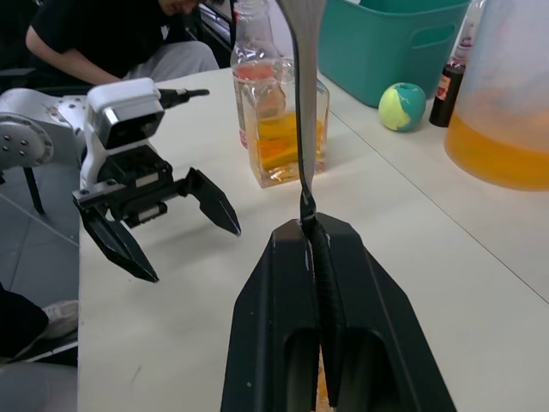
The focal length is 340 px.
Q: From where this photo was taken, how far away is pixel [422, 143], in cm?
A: The z-distance from the camera to pixel [422, 143] is 47.5 centimetres.
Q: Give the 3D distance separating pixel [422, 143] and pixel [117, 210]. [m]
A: The segment joining pixel [422, 143] and pixel [117, 210] has a length of 0.404 metres.
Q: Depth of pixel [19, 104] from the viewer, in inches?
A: Pixel [19, 104] appears at a camera distance of 11.1 inches.
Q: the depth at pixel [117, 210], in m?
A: In camera coordinates, pixel [117, 210] has a depth of 0.253 metres.
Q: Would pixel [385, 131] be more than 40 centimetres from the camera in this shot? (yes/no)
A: Yes.
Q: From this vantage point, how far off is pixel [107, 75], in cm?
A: Relative to the camera, pixel [107, 75] sits at a depth of 103.3 centimetres.
